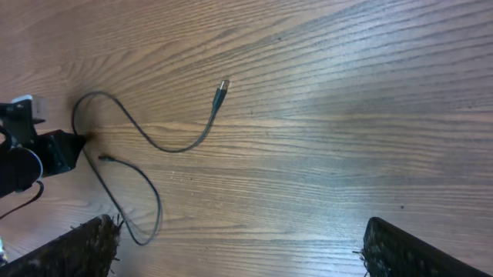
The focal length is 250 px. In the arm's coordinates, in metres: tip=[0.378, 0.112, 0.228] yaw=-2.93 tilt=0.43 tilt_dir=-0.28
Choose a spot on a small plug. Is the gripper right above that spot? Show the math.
Small plug: at (221, 91)
Where the gripper would land: (318, 124)
Gap right in the picture: about -0.134 m
Gap up in the picture: about 0.039 m
Picture right, in the arm's axes = (cos(yaw), sin(yaw)) = (cos(-2.93), sin(-2.93)) = (-0.978, -0.210)
Picture up, in the arm's axes = (-sin(yaw), cos(yaw)) = (0.210, -0.978)
Move = gap right * picture right + gap up * picture up = -0.134 * (-0.978, -0.210) + 0.039 * (0.210, -0.978) = (0.139, -0.010) m
Target = tip + move = (0.378, 0.112) + (0.139, -0.010) = (0.517, 0.102) m
Distance to move = sqrt(0.139^2 + (-0.010)^2) = 0.139 m
Lined up (within 0.02 m)? 0.139 >= 0.02, so no
